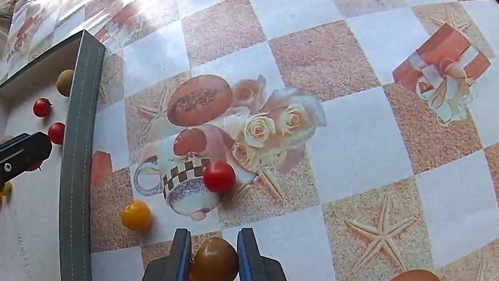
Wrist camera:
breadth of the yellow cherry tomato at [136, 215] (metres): 0.023
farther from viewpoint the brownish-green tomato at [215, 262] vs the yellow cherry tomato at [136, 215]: yellow cherry tomato
